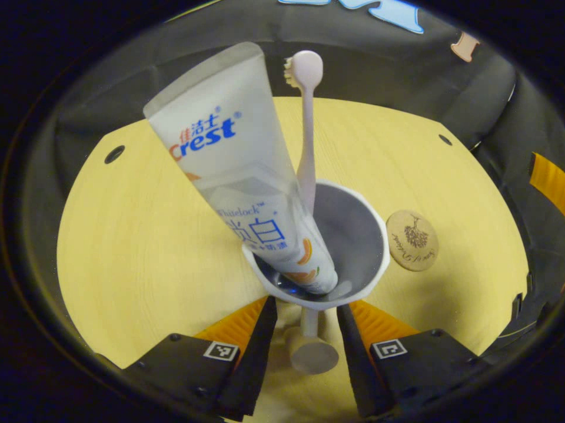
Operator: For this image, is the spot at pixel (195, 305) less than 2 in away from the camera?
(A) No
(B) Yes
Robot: A
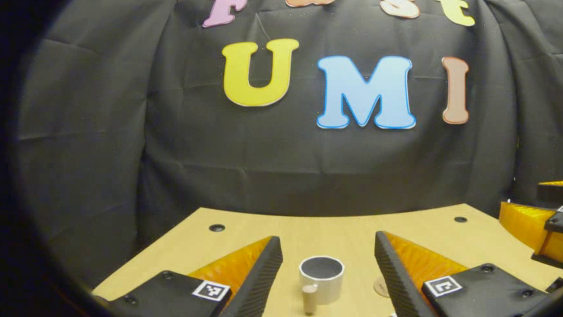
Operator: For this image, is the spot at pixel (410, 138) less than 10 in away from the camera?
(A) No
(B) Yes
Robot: A
